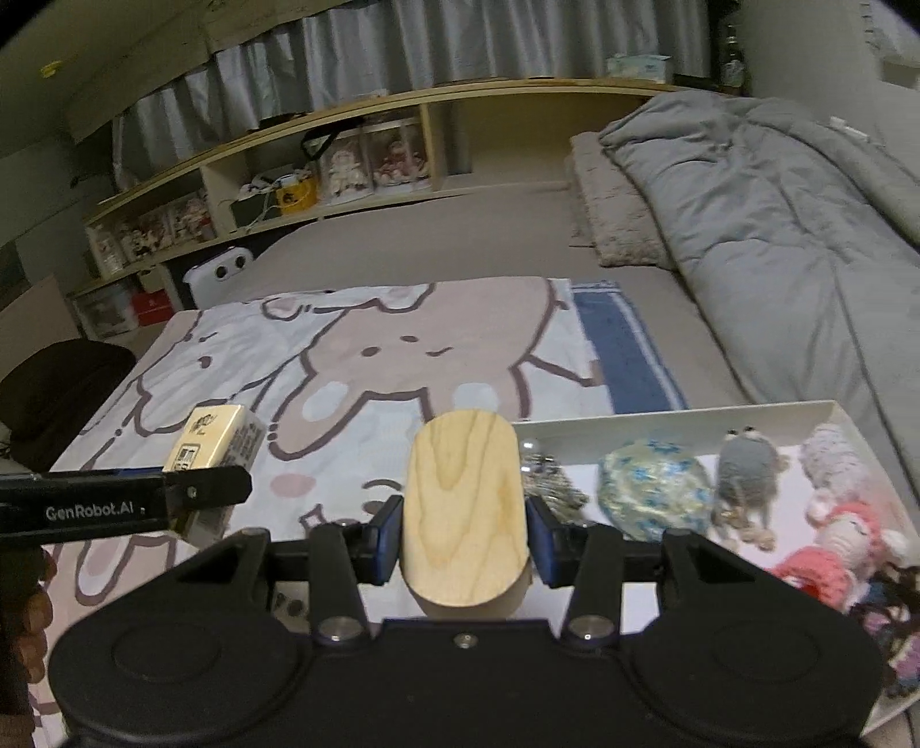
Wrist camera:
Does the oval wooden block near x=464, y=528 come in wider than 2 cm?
Yes.
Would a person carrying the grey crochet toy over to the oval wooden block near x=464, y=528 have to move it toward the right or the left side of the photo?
Left.
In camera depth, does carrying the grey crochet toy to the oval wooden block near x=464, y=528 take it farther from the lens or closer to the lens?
Closer.
